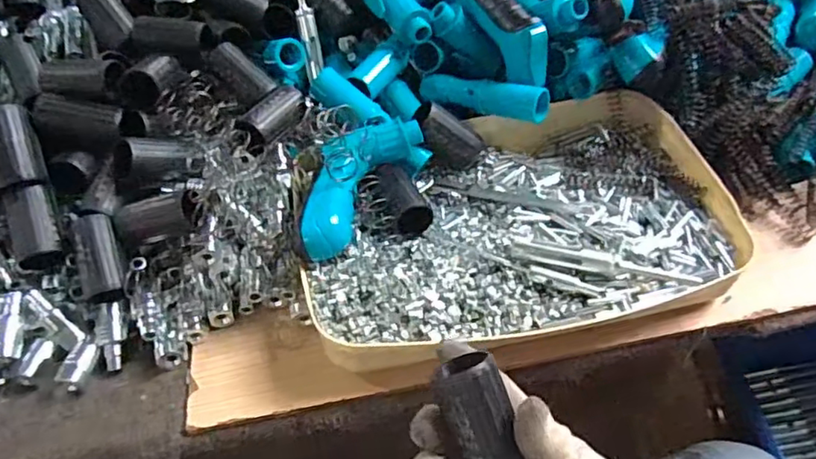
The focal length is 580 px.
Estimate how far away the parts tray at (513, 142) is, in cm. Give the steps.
Opposite edges: (300, 282), (732, 195)
Physical size ≈ 35.8 cm
Size in pixels = sqrt((732 - 300)^2 + (282 - 195)^2) = 441 px
Depth = focal length * physical size / size in pixels = 580 * 35.8 / 441 = 47.1 cm
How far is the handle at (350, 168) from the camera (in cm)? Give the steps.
Opposite edges: (417, 121), (301, 245)
Physical size ≈ 13.3 cm
Size in pixels = sqrt((417 - 301)^2 + (245 - 121)^2) = 170 px
Depth = focal length * physical size / size in pixels = 580 * 13.3 / 170 = 45.4 cm
